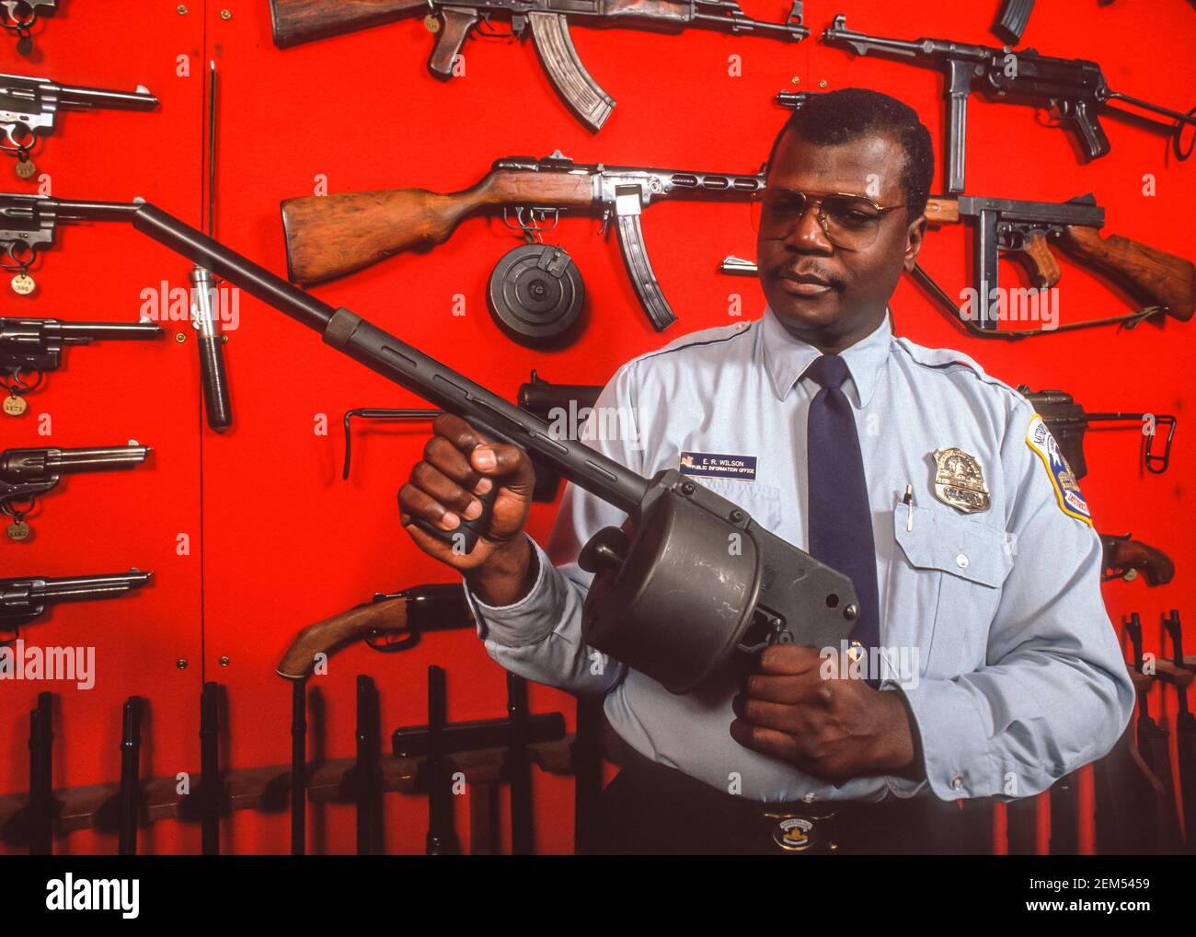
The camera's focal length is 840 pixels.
Seen from the camera, the dark navy tie lies at a depth of 760 mm.
